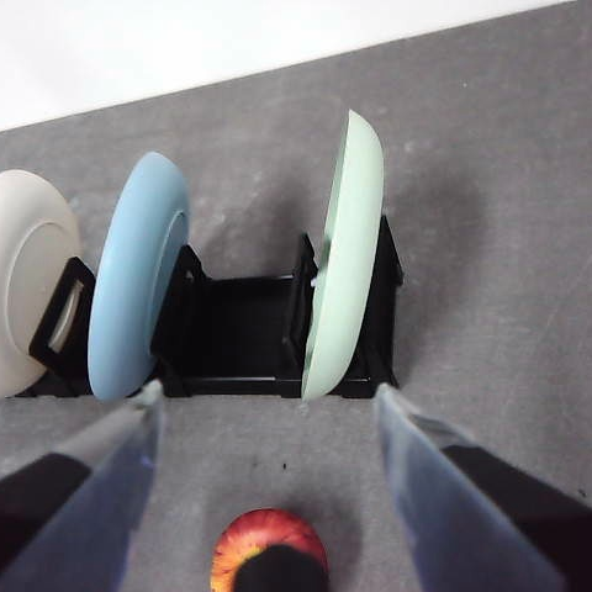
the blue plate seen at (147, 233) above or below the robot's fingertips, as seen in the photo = above
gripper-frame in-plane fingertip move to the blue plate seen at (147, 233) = left 8.0 cm / down 2.1 cm
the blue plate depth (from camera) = 36.1 cm
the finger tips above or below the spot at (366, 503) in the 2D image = above
